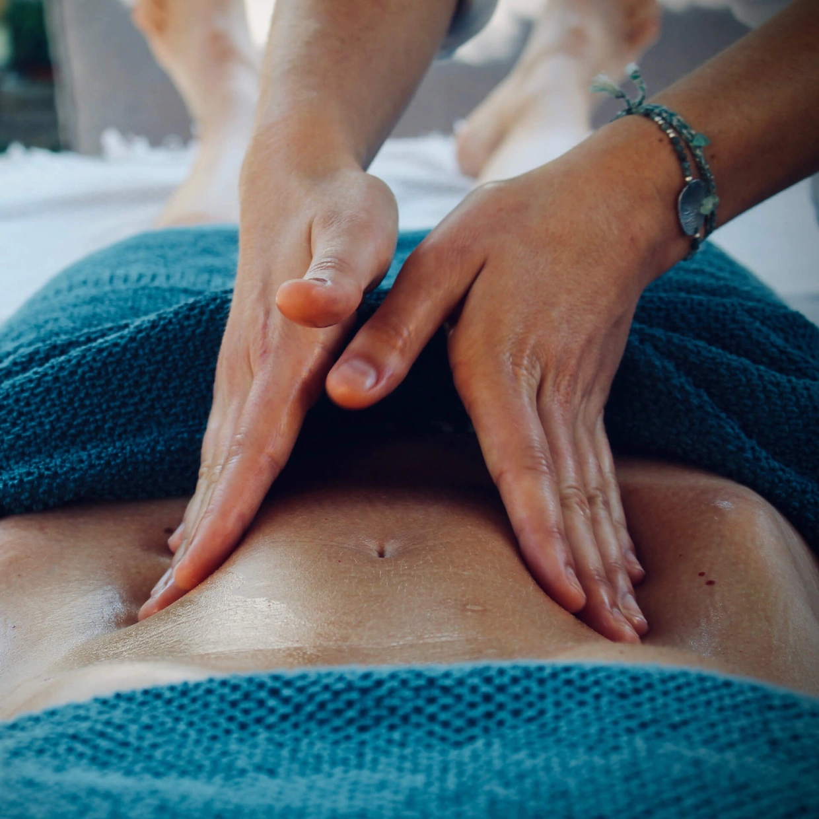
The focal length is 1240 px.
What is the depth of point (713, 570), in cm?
36.0
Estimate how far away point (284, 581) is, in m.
0.332
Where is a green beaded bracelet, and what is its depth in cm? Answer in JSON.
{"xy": [681, 140], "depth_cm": 41.3}
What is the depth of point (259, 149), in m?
0.447
